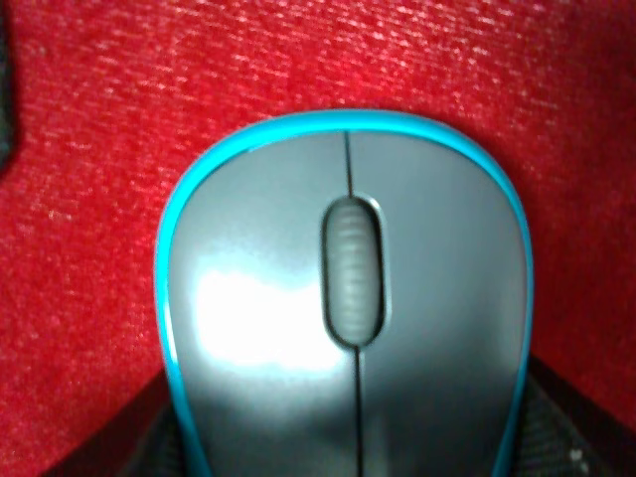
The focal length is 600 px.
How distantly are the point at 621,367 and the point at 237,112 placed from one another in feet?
0.296

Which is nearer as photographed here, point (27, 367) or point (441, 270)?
point (441, 270)

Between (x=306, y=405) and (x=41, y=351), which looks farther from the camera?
(x=41, y=351)

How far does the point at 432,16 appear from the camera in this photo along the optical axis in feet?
0.293

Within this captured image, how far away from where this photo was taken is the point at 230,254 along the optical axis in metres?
0.084

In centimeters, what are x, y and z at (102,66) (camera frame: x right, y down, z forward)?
(-3.3, -2.6, 9.0)

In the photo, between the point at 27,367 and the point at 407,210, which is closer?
the point at 407,210

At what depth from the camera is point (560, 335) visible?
0.117 meters

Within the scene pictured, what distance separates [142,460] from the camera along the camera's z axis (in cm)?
8.3

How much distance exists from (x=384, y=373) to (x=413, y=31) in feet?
0.165

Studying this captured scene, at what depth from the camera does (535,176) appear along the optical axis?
0.102 m

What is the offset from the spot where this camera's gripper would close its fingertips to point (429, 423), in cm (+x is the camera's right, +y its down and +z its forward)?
(1.2, -0.4, -3.6)

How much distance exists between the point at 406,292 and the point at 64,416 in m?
0.076

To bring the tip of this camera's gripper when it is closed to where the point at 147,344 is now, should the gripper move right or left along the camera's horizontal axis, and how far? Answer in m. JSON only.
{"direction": "left", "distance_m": 0.036}

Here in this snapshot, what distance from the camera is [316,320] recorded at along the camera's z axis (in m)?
0.084

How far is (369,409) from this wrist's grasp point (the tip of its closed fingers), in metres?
0.039

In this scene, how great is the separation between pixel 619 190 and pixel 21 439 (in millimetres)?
122

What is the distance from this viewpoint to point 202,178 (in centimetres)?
8.5

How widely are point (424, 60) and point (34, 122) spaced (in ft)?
0.198

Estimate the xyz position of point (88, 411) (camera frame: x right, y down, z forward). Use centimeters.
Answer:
(-4.6, 3.3, 11.9)

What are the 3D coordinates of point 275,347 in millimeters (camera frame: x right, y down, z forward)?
(-7, 15, 85)

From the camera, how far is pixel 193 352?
0.282 feet

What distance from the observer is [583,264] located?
0.110 metres
